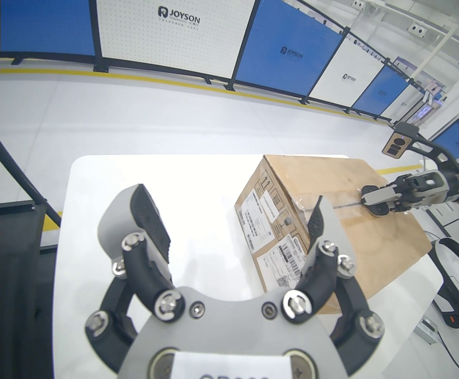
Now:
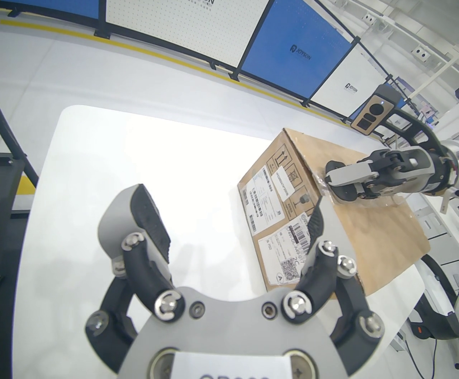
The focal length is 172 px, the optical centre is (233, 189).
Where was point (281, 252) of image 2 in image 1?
[276, 270]
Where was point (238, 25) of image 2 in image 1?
[226, 38]
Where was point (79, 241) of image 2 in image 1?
[98, 279]
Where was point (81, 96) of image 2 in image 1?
[90, 131]
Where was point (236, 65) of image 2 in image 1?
[229, 76]
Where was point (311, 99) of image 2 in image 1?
[309, 95]
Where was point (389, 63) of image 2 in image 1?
[386, 45]
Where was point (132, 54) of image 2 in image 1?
[131, 83]
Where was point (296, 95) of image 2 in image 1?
[293, 94]
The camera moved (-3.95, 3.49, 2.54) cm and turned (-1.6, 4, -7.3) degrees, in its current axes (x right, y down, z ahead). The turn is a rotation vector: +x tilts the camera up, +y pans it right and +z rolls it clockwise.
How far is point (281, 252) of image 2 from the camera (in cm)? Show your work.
In image 1: (276, 270)
Lens distortion: small
Corrected for the turn = (276, 270) rotated by (1.6, -4, 7.3) degrees = (253, 267)
Disparity in x = 253 - 281 = -28 px
Pixels from centre = 253 - 233 = 20 px
Depth = (focal length × move right - pixels from centre × move ahead) / disparity = (172 × (-3.95) - 20 × 2.54) / (-28) = (-679.4 - 50.8) / (-28) = -730.2 / (-28) = 26.1 cm
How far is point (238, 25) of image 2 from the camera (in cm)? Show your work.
In image 1: (226, 38)
Lens distortion: too large to triangulate
Depth ≈ 180.8 cm
